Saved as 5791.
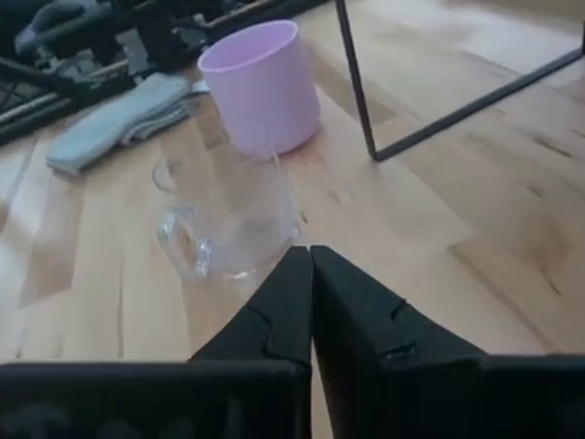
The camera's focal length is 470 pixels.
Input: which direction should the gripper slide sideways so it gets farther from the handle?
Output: Right.
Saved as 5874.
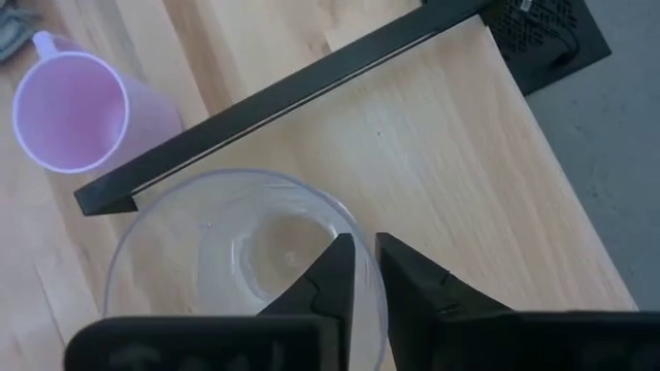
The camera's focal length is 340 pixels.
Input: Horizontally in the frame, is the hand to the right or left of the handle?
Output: Right.
